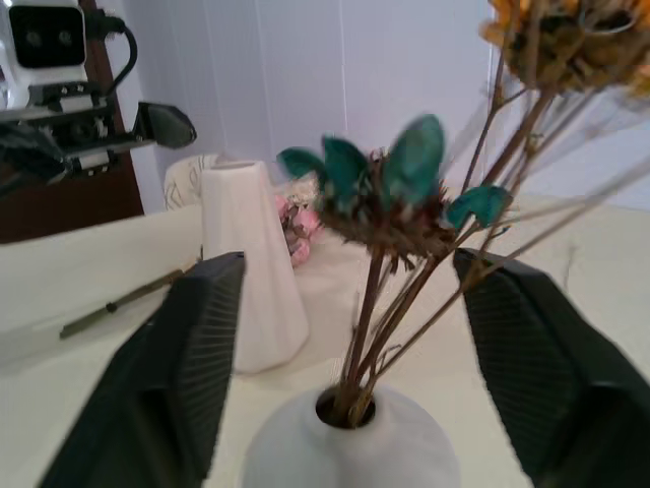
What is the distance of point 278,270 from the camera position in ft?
0.948

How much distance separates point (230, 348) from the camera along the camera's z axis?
0.289 ft

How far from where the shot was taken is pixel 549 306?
70mm

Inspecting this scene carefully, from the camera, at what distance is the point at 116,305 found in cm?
39.7

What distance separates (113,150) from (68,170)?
0.109 ft

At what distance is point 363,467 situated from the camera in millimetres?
116

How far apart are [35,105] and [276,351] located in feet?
0.711

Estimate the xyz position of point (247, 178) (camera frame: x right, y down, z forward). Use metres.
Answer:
(-0.047, -0.043, 0.263)

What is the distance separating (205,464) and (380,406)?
6.9 cm

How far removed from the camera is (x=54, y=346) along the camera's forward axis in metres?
0.351

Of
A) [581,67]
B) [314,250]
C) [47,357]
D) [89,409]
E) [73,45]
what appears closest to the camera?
[89,409]

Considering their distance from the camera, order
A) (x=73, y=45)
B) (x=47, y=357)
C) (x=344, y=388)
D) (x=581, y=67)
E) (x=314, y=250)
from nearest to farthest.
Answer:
(x=581, y=67) < (x=344, y=388) < (x=73, y=45) < (x=47, y=357) < (x=314, y=250)

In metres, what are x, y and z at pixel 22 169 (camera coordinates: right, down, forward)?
(-0.159, -0.040, 0.212)

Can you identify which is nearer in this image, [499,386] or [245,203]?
[499,386]

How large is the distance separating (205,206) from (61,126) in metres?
0.094

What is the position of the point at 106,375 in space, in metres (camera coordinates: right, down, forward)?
(-0.035, 0.022, 0.065)

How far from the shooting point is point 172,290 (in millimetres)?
76

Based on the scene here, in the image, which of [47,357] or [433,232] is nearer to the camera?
[433,232]

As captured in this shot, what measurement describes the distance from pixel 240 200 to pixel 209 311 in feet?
0.656

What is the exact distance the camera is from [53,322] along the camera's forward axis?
390 mm

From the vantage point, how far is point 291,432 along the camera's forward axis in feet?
0.422

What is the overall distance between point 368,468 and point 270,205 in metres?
0.195

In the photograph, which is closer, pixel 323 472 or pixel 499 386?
pixel 499 386
